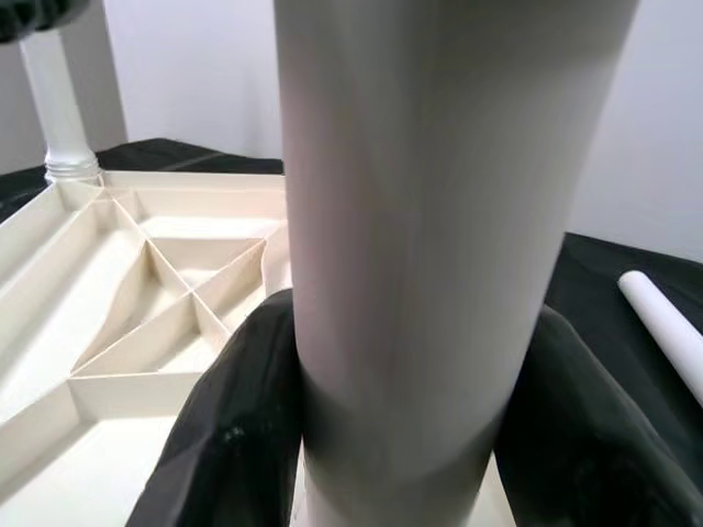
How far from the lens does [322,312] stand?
0.058 meters

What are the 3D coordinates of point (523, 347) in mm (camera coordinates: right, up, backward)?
(24, -12, -61)

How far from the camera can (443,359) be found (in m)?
0.055

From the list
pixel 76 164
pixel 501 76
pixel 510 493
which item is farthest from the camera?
pixel 76 164

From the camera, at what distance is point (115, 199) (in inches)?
18.31

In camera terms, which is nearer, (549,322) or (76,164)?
(549,322)

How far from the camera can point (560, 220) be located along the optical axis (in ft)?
0.181

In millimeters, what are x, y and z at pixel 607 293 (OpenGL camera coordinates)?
(262, -35, -449)

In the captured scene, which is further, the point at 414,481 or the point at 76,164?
the point at 76,164

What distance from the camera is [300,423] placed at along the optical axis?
7.0 cm

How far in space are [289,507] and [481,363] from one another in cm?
3.5

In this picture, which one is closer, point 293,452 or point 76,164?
point 293,452

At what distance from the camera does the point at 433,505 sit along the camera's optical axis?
69 mm

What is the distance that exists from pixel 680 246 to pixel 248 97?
20.31 inches

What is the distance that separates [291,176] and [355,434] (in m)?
0.037

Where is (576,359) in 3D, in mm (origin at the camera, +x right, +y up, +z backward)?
(32, -14, -63)

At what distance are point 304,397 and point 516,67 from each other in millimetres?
54

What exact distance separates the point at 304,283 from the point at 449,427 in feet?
0.091

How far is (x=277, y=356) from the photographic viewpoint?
0.208 feet

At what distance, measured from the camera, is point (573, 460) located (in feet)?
0.185

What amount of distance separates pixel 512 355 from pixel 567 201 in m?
0.021

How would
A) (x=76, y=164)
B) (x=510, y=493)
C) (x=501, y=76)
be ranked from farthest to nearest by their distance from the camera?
(x=76, y=164) → (x=510, y=493) → (x=501, y=76)

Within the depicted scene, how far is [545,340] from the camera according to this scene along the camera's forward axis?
6.6 centimetres
